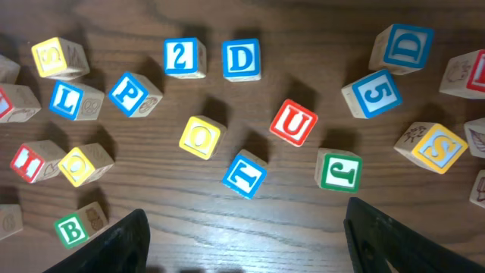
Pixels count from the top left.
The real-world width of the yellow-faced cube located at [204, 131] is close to 0.03 meters.
